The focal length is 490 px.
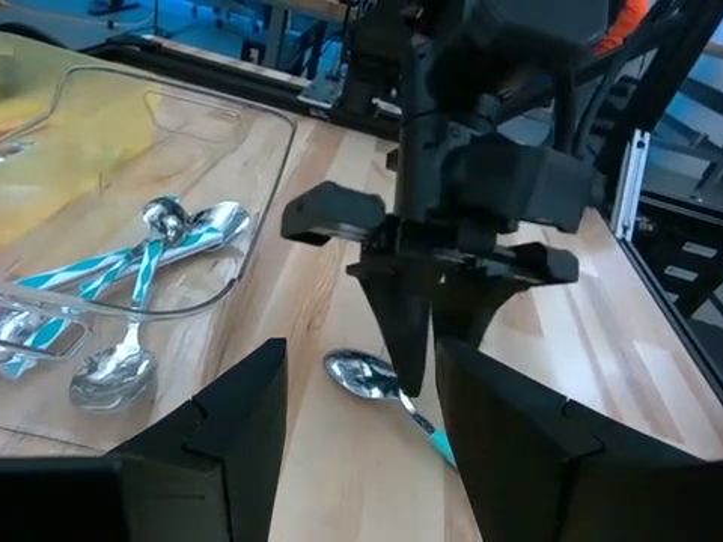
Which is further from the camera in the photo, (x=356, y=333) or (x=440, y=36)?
(x=356, y=333)

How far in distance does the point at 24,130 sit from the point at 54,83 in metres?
0.233

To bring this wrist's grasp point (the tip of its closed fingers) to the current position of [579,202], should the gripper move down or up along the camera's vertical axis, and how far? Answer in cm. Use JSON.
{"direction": "up", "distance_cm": 5.3}

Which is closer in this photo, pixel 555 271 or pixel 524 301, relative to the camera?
pixel 555 271

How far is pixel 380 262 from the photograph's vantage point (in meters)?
0.256

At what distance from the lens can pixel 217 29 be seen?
3.577 m

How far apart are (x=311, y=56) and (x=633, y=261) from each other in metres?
2.617

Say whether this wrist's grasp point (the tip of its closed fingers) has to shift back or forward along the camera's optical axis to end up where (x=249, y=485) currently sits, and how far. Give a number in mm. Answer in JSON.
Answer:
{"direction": "back", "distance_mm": 41}

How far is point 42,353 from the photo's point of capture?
0.246 meters

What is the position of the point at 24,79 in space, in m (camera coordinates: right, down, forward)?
(-0.352, -0.201, 0.479)

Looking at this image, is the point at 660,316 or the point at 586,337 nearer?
the point at 586,337

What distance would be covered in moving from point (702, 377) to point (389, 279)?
0.315 m

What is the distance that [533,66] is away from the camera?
235 millimetres

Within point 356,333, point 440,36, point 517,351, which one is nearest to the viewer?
point 440,36

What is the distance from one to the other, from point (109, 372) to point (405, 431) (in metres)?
0.169

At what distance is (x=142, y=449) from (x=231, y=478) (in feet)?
0.038

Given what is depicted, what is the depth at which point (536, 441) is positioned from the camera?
68 millimetres

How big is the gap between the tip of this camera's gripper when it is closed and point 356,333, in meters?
0.239

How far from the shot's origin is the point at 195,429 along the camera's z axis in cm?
6.3

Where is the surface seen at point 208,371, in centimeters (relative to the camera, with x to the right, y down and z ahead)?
(-9.1, 6.0, 28.2)

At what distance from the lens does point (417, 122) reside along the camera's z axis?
0.917 ft

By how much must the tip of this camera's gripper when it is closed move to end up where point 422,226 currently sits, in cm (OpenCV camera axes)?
(3.0, -4.3, 14.5)

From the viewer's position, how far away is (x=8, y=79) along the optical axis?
47.7cm

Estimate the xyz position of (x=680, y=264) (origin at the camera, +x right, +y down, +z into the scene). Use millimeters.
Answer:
(457, -9, 741)

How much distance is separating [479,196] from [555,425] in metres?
0.191

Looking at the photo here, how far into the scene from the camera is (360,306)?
0.374 m

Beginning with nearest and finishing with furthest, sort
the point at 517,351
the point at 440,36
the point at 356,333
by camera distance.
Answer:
the point at 440,36 → the point at 356,333 → the point at 517,351
